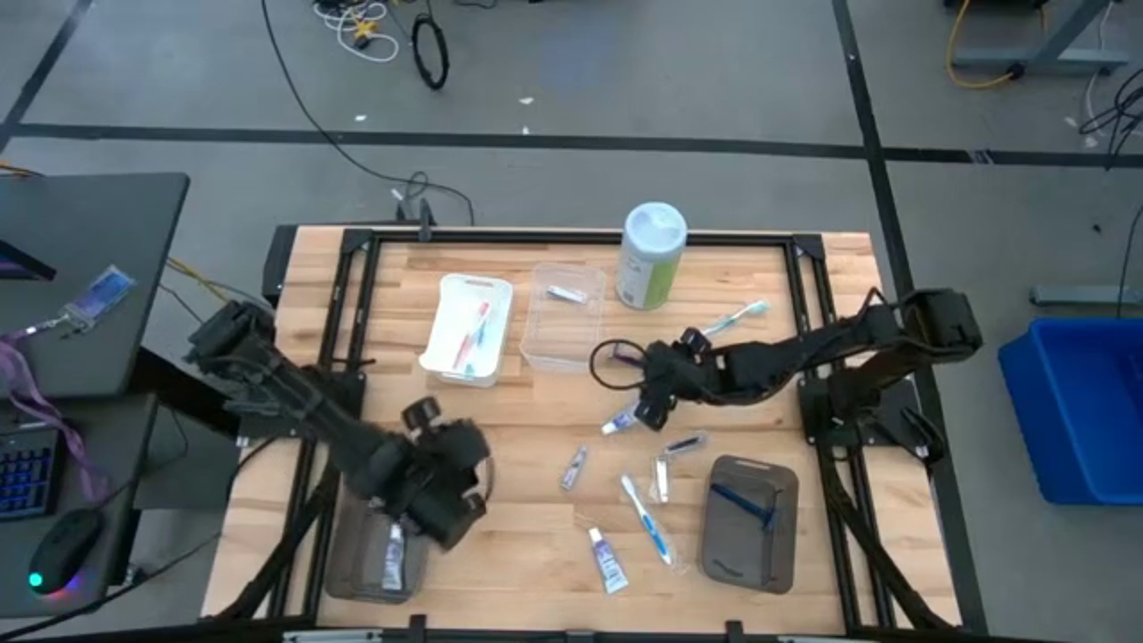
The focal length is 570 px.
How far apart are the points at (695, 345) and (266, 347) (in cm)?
63.5
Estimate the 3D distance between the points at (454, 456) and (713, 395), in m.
0.366
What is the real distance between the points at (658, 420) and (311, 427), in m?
0.527
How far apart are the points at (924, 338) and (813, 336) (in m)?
0.127
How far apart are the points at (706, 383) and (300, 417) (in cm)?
52.7
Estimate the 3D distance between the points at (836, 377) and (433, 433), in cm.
63.2
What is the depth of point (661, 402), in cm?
93.5
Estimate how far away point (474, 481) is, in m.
0.789
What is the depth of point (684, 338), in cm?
95.5
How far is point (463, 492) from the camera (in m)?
0.773
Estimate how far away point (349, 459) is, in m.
0.606
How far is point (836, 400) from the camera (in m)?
0.915
